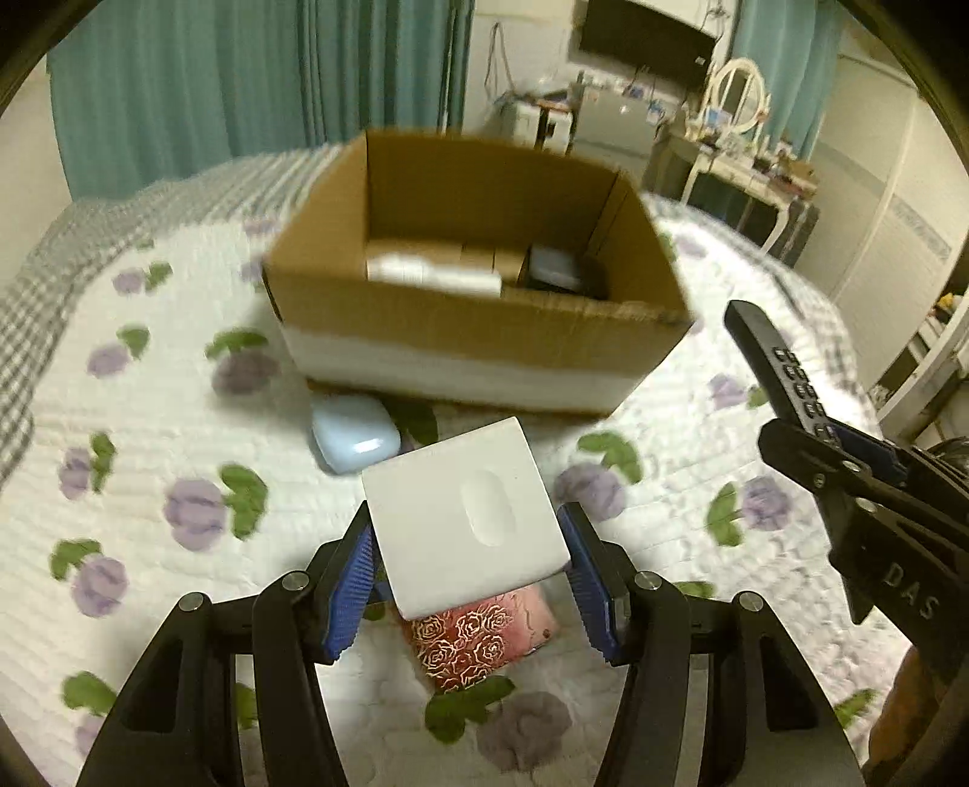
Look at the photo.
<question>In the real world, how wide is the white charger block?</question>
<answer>4.7 centimeters</answer>
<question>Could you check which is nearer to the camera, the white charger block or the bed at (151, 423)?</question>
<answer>the white charger block</answer>
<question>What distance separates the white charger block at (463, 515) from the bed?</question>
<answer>23.5 centimeters</answer>
